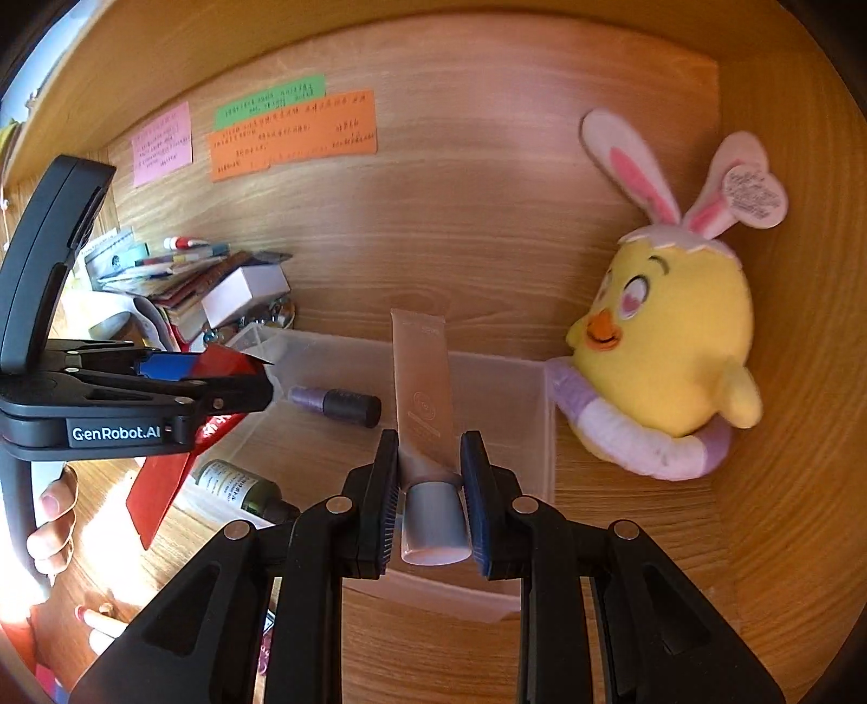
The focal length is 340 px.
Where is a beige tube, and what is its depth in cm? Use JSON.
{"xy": [423, 390], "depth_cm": 14.1}
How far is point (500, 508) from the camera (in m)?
0.077
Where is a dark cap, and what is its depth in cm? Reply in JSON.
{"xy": [336, 404], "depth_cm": 26.4}
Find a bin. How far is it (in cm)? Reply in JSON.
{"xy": [548, 433], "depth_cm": 17.2}
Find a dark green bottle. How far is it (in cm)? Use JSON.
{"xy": [238, 487], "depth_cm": 17.3}
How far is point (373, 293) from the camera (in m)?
0.338
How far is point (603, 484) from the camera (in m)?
0.216
